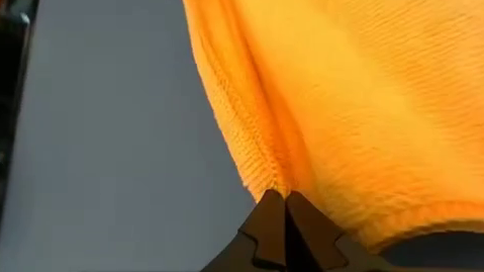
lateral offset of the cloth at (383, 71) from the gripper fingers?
Right: 4.0 cm.
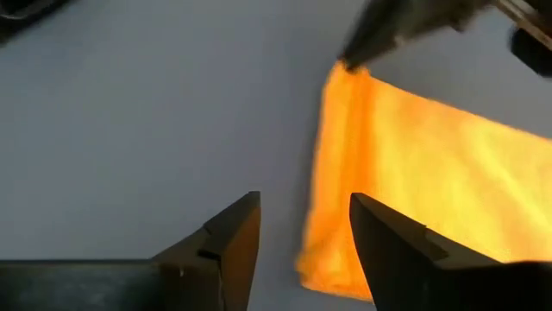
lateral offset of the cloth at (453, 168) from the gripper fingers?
Right: 11.9 cm.
